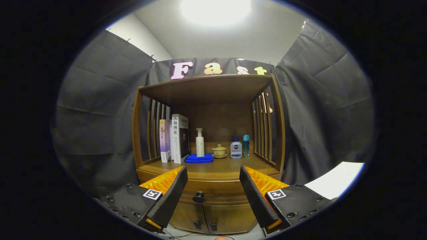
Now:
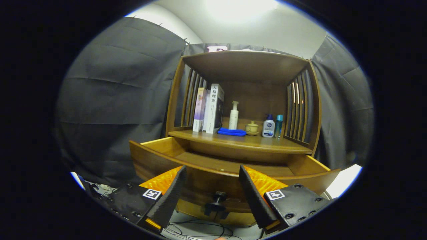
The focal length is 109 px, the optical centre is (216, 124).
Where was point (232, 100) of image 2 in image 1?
[196, 127]
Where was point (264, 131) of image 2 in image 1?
[232, 153]
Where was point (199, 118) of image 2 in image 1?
[165, 150]
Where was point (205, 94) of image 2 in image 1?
[167, 125]
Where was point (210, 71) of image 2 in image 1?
[171, 98]
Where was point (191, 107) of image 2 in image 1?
[156, 139]
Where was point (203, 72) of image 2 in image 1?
[164, 99]
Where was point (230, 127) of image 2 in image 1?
[197, 154]
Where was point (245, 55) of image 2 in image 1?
[200, 81]
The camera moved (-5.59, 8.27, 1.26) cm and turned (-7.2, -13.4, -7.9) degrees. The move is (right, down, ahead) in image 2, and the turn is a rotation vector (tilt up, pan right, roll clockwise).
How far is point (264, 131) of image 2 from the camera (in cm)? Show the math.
Same point in image 1: (232, 153)
Lens distortion: too large to triangulate
Depth by eye ~ 52.3 cm
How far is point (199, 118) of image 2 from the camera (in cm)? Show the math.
Same point in image 1: (165, 150)
Lens distortion: too large to triangulate
Depth by eye ~ 50.0 cm
